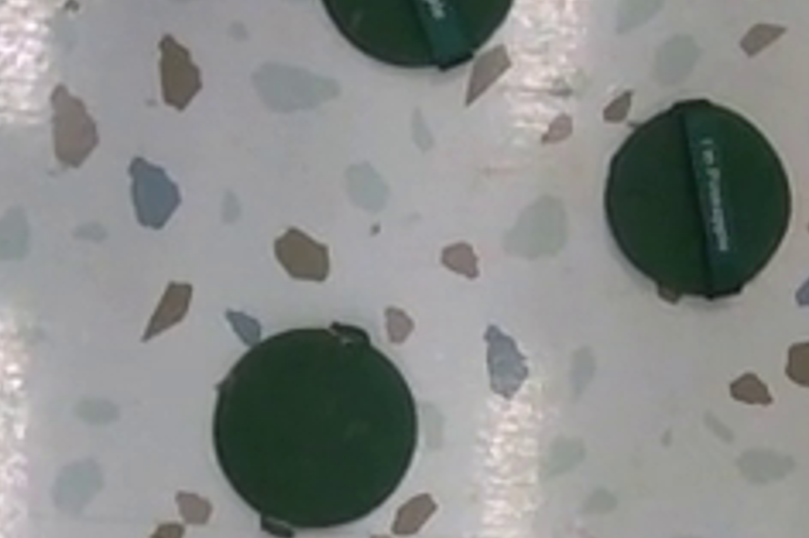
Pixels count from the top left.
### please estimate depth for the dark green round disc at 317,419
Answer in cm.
It's roughly 35.6 centimeters from the lens.

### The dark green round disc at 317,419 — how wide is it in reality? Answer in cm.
About 5.2 centimeters across.

